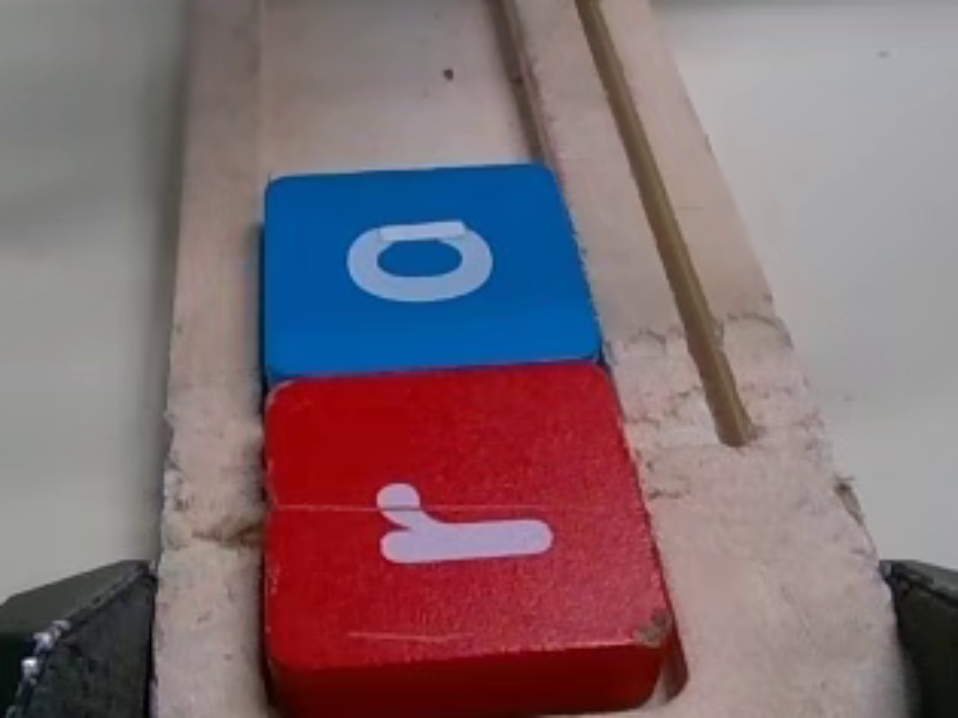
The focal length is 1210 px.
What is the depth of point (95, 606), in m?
0.087
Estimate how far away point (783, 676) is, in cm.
9.4
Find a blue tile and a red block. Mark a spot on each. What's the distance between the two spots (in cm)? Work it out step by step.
Blue tile: pixel (448, 266), depth ≈ 11.8 cm
Red block: pixel (460, 570), depth ≈ 9.4 cm
Gap in the image plane ≈ 2.9 cm
Depth gap = 11.8 − 9.4 = 2.4 cm
Total distance = √(gap in the image plane² + depth gap²) = √(2.9² + 2.4²) = 3.8 cm
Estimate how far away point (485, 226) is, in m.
0.122
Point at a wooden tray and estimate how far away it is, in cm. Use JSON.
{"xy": [415, 1], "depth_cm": 16.2}
